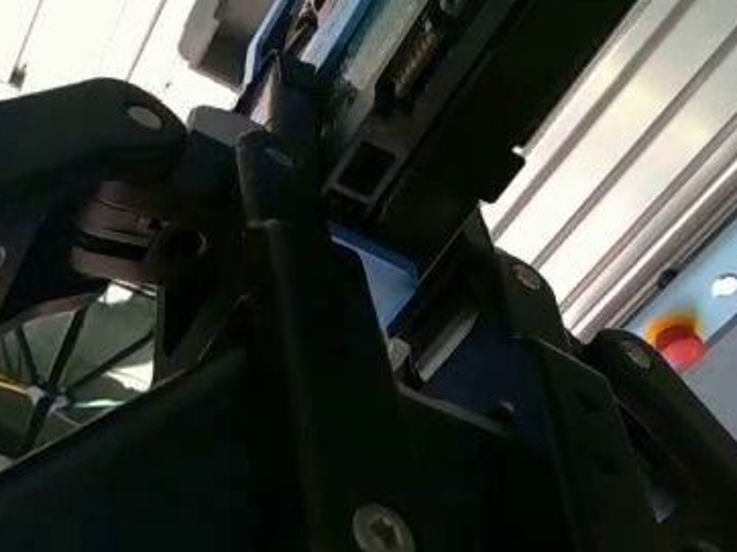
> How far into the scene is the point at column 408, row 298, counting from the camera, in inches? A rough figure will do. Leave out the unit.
5
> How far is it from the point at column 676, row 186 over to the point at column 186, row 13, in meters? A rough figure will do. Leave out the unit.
0.33
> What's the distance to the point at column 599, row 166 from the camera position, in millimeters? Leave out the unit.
525
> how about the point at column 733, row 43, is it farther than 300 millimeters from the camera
Yes
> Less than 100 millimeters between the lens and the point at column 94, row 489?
Yes
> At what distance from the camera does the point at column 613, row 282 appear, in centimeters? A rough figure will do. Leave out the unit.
58
